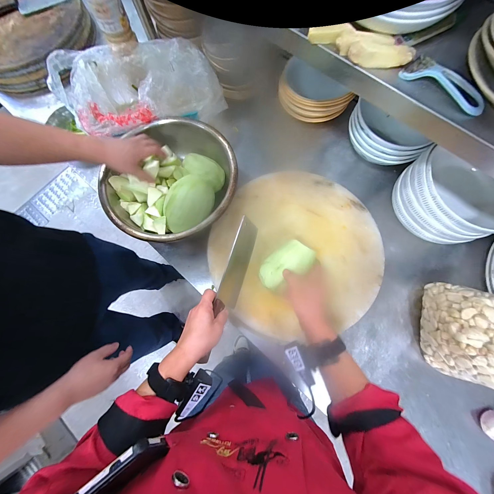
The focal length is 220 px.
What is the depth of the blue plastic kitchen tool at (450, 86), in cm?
35.9
